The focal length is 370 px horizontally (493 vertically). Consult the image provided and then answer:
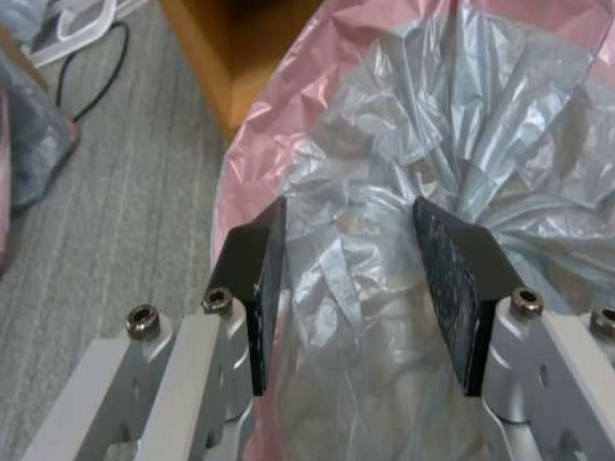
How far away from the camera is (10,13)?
878mm

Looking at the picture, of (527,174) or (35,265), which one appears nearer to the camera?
(527,174)

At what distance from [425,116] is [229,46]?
18.59 inches

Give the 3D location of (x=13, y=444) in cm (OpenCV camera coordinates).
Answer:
(-36.4, 20.0, 47.0)

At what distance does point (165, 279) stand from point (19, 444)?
225 mm

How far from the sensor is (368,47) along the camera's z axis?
0.423 ft

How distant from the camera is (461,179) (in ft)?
0.419

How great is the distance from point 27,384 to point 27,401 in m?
0.019

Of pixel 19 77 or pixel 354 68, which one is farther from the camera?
pixel 19 77

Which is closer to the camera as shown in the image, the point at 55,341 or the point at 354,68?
the point at 354,68

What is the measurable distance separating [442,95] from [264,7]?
0.524m

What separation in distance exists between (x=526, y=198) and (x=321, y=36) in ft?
0.267

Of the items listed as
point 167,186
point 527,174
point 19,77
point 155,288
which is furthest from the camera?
point 19,77

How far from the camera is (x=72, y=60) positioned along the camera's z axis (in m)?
0.837

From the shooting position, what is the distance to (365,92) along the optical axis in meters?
0.133

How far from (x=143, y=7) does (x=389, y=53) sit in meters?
0.897

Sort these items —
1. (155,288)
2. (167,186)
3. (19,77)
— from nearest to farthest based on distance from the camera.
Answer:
(155,288) < (167,186) < (19,77)

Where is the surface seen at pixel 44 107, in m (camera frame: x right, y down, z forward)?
(-0.476, -0.168, 0.671)

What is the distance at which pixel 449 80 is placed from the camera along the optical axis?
0.129m

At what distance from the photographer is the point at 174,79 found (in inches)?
27.54

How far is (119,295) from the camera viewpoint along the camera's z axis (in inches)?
20.44

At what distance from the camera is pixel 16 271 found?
0.598 meters

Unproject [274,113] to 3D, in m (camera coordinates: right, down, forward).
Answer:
(-0.012, -0.033, 0.135)
